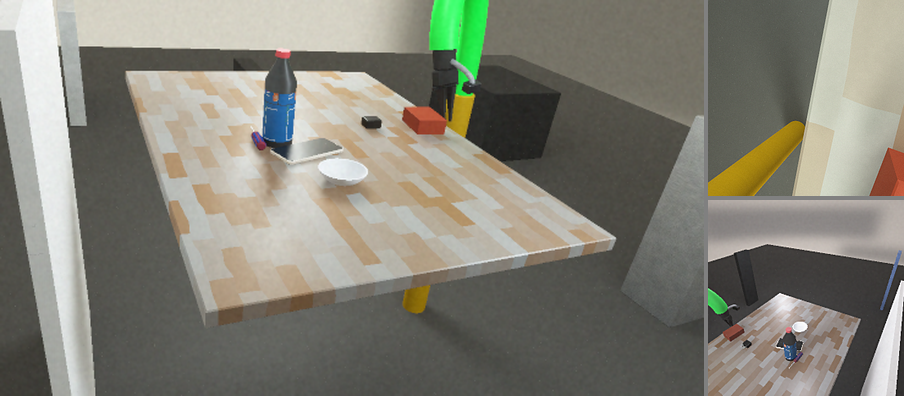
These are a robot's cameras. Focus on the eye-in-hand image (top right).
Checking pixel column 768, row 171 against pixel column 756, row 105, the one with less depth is pixel column 768, row 171.
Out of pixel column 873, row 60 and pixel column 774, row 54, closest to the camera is pixel column 873, row 60.
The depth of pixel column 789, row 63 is one hundred one centimetres.
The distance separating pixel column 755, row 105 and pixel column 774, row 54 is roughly twenty-four centimetres.
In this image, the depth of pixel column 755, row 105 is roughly one hundred seven centimetres.
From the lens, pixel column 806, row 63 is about one hundred centimetres away.
